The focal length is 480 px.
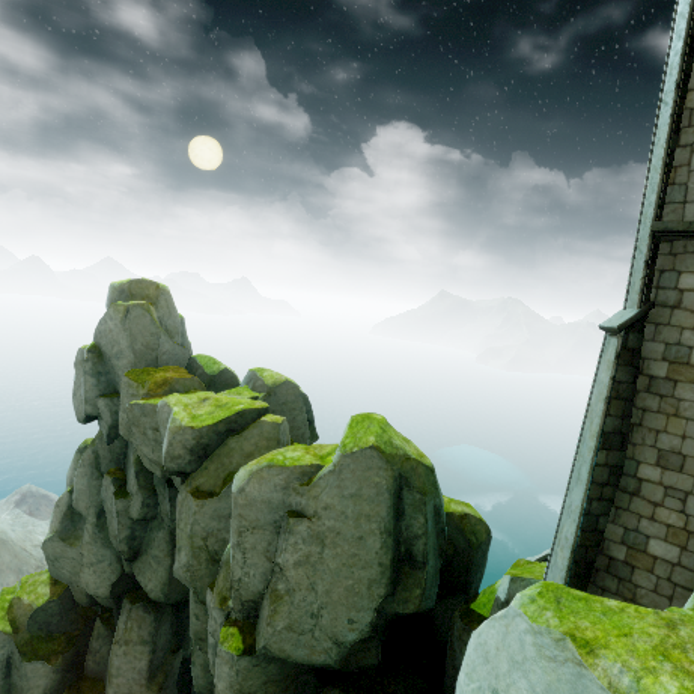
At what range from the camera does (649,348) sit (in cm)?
923

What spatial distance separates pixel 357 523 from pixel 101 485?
1481 cm

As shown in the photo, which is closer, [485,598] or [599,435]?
[599,435]

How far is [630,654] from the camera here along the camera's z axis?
15.7 ft

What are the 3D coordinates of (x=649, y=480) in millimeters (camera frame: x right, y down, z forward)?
(6214, 2756, 9172)

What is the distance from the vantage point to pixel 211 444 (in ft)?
50.7

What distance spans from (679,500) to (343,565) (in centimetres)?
720

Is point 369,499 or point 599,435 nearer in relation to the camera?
point 599,435

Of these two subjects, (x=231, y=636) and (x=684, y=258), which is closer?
(x=684, y=258)

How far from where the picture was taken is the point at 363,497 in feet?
35.9

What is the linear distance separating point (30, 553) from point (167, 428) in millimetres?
50194

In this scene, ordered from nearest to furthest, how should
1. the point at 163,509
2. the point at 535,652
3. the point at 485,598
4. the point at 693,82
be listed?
1. the point at 535,652
2. the point at 693,82
3. the point at 485,598
4. the point at 163,509

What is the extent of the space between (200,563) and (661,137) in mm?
15818

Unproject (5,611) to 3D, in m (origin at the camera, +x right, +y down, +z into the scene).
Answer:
(-14.54, 11.47, 21.93)

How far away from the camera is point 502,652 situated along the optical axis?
5926 mm

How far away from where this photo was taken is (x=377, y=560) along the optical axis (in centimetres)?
1071

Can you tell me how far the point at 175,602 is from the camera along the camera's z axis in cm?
2174

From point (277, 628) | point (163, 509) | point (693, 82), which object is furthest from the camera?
point (163, 509)

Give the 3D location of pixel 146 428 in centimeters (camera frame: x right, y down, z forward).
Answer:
(-681, 286, 1737)

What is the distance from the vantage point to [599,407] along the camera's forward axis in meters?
9.55

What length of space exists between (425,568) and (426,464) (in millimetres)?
2445

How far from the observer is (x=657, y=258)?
9.17m

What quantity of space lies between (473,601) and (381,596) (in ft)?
12.2
